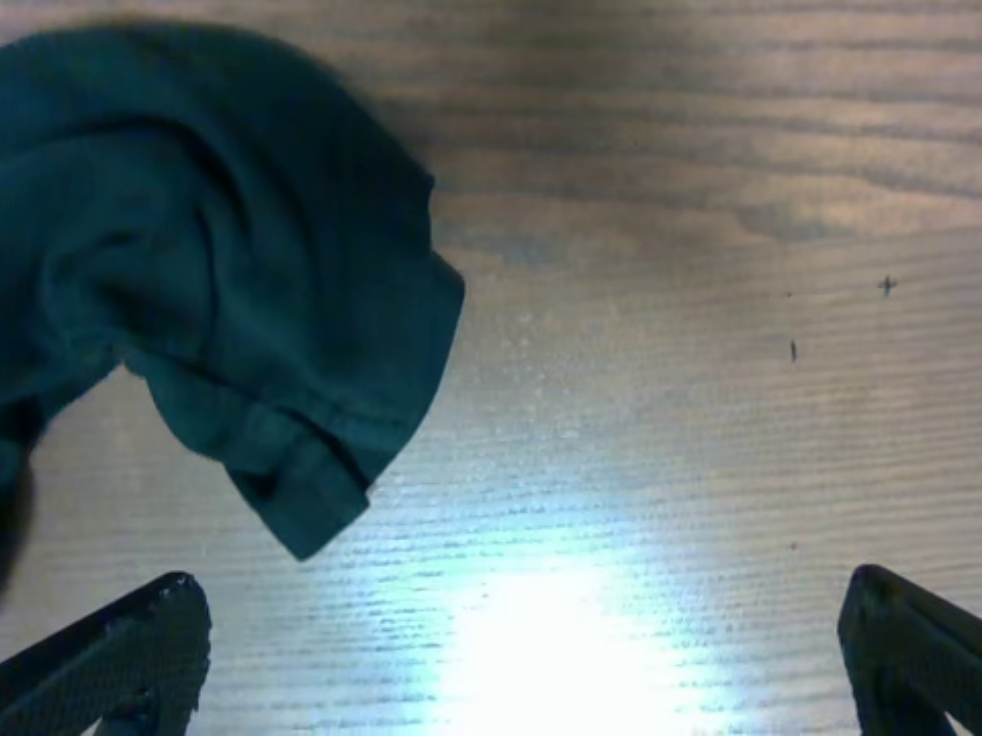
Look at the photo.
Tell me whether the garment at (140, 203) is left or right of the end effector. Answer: left
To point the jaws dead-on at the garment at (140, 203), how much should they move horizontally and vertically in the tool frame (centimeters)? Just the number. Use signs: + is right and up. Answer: [-9.9, 3.4]
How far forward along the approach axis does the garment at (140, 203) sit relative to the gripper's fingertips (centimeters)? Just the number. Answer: 10.8
